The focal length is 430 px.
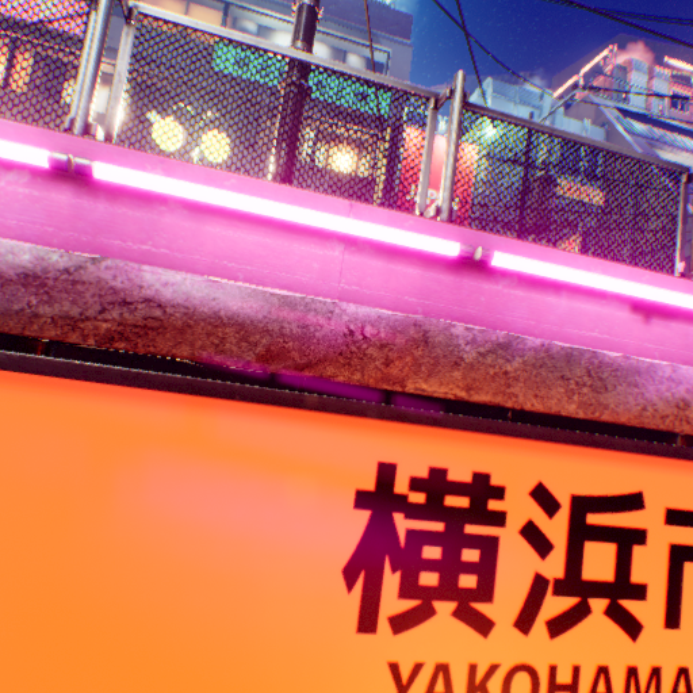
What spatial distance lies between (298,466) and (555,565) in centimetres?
153

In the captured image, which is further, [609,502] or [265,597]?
[609,502]

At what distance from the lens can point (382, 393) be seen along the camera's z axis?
233 centimetres

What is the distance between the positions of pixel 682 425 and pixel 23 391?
3451mm

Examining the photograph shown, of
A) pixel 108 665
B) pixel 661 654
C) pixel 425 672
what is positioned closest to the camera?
pixel 108 665

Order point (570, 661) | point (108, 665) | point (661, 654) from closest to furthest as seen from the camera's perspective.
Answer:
1. point (108, 665)
2. point (570, 661)
3. point (661, 654)

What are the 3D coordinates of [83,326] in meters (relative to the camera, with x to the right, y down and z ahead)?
(-1.14, -0.08, 1.80)

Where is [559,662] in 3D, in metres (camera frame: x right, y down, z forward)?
(1.13, 1.69, 2.39)

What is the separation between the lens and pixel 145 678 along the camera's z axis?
1.83m

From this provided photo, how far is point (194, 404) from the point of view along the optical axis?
6.43 ft

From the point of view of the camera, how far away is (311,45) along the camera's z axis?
151 inches

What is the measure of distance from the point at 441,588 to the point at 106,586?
5.23ft

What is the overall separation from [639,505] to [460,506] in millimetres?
1126

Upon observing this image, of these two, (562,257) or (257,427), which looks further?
(562,257)

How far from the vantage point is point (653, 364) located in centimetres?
262

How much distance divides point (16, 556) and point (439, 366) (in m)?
2.08

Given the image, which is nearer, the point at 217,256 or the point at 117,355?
the point at 117,355

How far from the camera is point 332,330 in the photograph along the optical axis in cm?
211

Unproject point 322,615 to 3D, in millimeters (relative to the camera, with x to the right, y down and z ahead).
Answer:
(-119, 1283, 2061)

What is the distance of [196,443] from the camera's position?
1.95 meters

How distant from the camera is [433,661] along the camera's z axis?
220 cm

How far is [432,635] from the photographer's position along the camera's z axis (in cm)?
221

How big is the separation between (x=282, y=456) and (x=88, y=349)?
3.41 feet
